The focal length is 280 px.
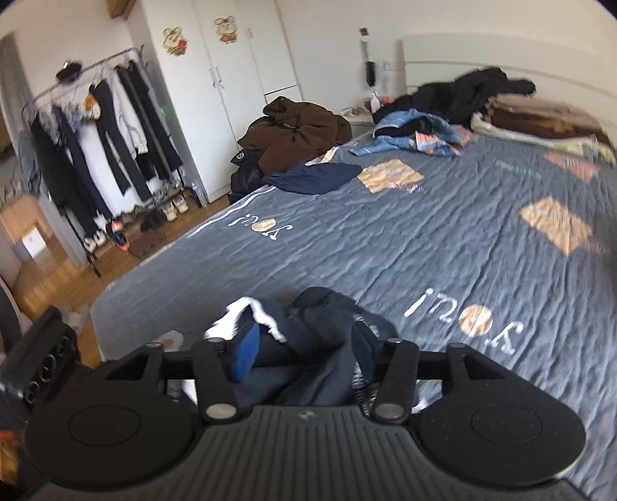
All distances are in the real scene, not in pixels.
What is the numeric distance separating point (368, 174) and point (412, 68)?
1.172 m

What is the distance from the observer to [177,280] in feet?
2.205

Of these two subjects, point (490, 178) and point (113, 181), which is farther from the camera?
point (113, 181)

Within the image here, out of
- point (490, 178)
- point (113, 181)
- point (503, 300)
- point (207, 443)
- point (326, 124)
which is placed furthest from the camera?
point (113, 181)

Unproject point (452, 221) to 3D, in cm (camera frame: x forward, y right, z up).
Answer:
(61.5, 34.8, 9.0)

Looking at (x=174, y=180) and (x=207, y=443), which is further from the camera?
(x=174, y=180)

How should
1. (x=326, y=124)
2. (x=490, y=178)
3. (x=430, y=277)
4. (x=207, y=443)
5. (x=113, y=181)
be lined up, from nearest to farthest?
(x=207, y=443) < (x=430, y=277) < (x=490, y=178) < (x=326, y=124) < (x=113, y=181)

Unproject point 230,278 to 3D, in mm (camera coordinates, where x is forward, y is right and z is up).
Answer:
(628, -166, -43)

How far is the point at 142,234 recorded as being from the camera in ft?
6.780

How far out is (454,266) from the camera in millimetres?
510

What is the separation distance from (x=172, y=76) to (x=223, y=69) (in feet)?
1.366

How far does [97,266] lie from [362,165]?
6.949 feet

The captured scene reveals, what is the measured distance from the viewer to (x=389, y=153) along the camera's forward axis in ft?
3.306

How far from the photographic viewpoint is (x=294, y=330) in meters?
0.353

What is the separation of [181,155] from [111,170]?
2.038ft

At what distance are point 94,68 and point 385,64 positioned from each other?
83.97 inches

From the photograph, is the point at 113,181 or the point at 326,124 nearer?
the point at 326,124

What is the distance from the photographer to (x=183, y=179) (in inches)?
82.77

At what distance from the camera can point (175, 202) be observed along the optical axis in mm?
2169

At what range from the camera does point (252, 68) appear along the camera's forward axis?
6.429 feet

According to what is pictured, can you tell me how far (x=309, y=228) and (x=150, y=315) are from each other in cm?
44.0

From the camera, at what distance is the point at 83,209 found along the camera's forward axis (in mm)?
1565

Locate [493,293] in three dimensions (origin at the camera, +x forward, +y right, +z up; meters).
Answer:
(0.436, 0.340, -0.061)
